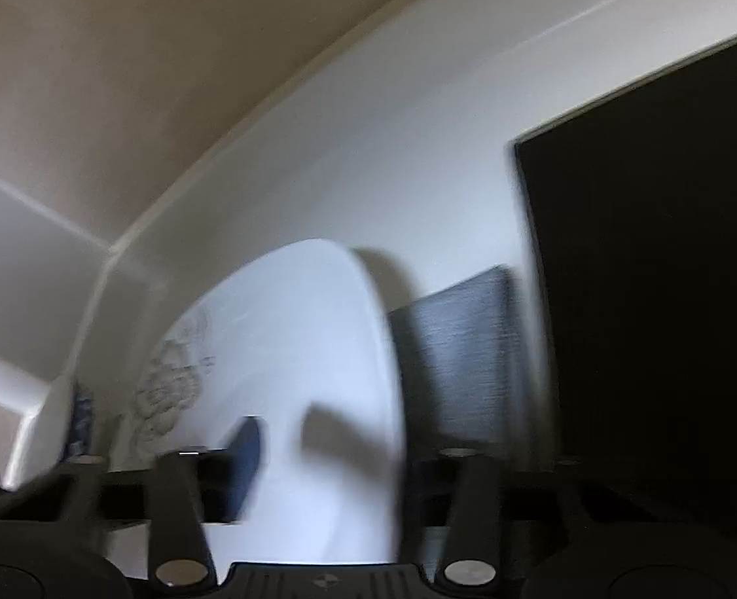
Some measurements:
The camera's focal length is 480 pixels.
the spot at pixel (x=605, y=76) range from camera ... 16.8 cm
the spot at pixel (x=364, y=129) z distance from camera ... 27.2 cm
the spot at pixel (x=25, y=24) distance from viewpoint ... 21.6 cm
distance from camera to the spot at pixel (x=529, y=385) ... 13.7 cm
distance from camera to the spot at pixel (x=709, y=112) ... 12.6 cm
